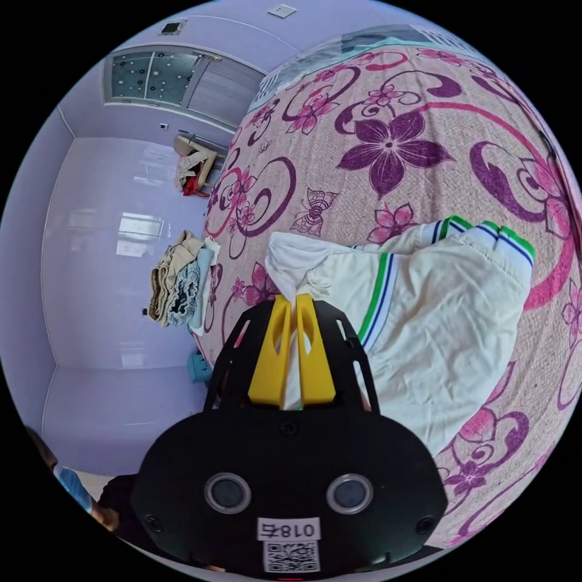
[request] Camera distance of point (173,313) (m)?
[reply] 0.442 m
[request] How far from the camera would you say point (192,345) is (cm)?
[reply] 238.3 cm
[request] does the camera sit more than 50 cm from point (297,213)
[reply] no
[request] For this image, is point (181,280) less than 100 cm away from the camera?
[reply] yes
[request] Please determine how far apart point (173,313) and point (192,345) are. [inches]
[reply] 94.9 in
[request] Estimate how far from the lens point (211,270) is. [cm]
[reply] 53.5 cm
